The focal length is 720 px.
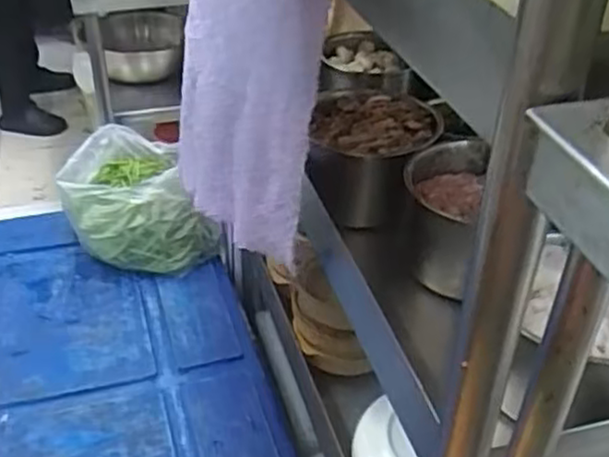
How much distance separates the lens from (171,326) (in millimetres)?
1195

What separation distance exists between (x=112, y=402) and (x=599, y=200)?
914mm

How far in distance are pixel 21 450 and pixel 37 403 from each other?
0.081 metres

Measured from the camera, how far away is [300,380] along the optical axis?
1.217 metres

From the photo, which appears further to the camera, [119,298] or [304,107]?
[119,298]

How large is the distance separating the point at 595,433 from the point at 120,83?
1.682m

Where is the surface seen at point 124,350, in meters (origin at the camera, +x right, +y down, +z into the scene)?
(-0.293, 0.198, 1.153)

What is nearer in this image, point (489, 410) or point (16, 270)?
point (489, 410)

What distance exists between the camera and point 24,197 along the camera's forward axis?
2.439m

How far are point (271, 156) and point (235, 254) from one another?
1.900ft

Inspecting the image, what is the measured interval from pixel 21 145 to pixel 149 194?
5.435ft

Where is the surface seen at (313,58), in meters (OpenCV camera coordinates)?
(0.007, -0.154, 0.670)

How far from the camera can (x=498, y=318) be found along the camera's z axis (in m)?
0.459

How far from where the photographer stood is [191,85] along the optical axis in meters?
0.873

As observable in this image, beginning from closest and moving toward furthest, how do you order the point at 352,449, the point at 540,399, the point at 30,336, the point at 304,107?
the point at 540,399
the point at 304,107
the point at 352,449
the point at 30,336

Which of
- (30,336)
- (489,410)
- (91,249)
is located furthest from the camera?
(91,249)

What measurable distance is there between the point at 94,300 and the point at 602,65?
3.406 feet

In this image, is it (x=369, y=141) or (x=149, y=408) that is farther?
(x=149, y=408)

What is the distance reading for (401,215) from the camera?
879 millimetres

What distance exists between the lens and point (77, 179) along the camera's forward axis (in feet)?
4.253

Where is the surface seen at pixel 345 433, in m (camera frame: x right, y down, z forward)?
(0.058, 0.293, 1.022)

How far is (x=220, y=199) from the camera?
2.846ft

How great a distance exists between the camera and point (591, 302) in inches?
14.18
